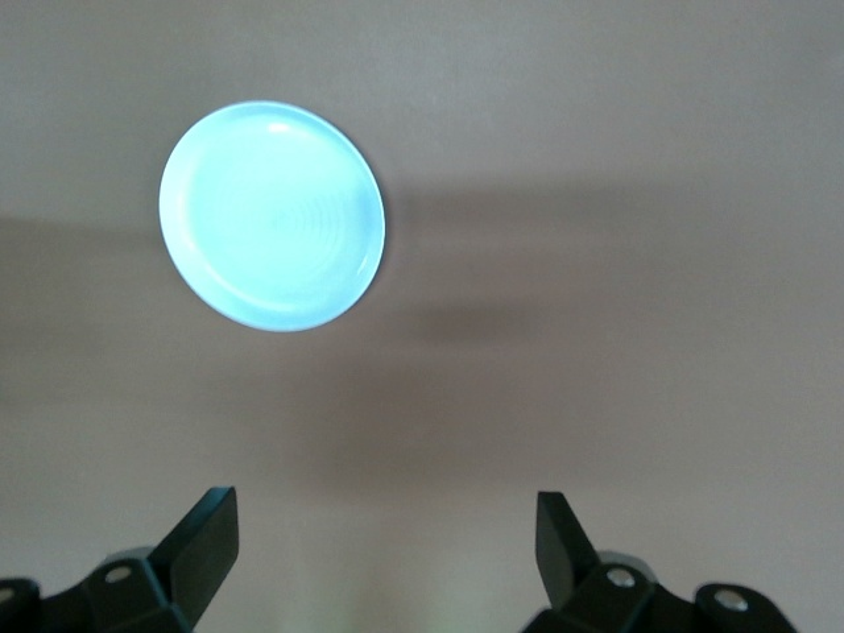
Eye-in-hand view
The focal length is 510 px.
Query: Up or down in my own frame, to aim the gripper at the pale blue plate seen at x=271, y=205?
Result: Move the gripper up.
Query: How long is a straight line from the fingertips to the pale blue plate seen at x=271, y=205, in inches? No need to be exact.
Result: The gap is 13in.
